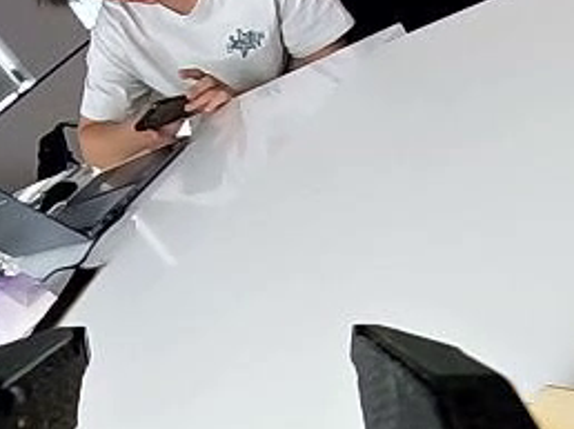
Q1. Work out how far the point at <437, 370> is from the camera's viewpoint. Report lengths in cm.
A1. 7.7 cm

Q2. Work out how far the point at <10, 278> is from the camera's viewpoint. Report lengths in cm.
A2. 73.9 cm

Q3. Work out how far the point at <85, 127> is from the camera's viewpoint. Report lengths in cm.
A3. 123.2 cm

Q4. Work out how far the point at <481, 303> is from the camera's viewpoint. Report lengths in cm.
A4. 33.6 cm

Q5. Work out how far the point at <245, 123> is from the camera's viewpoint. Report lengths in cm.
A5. 91.6 cm

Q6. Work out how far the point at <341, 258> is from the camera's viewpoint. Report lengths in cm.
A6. 45.1 cm

